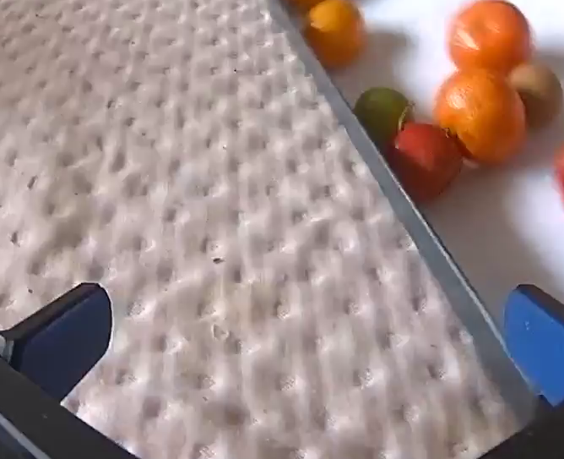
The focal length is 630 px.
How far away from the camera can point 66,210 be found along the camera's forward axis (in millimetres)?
265

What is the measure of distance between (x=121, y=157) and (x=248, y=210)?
2.79 inches

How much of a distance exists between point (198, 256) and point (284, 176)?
0.210ft

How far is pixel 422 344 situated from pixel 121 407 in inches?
4.27

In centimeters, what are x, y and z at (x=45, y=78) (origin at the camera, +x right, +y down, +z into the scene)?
(-14.0, -8.6, 34.4)

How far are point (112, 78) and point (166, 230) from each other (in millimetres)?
129

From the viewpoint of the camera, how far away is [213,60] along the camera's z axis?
0.358m

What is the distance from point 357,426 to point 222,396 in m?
0.045

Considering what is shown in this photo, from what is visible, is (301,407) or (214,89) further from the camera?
(214,89)

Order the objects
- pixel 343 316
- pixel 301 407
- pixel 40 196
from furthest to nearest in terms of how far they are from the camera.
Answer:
pixel 40 196, pixel 343 316, pixel 301 407

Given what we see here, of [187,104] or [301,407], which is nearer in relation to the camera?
[301,407]

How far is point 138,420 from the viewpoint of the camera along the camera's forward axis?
7.57 inches

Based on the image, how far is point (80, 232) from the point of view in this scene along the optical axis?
10.08 inches

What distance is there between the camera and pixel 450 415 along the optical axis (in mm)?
201

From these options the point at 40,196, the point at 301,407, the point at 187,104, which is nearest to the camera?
the point at 301,407

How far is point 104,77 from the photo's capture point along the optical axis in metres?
0.344

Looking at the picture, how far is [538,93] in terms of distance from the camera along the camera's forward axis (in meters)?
0.274

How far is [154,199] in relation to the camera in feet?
0.902

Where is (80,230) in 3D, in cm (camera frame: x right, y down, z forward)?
(-8.4, 0.1, 25.6)

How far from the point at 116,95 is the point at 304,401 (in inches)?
8.14

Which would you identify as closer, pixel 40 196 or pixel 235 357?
pixel 235 357

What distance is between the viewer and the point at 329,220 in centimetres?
27.3

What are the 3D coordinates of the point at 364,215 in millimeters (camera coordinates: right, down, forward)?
(36, -6, 276)
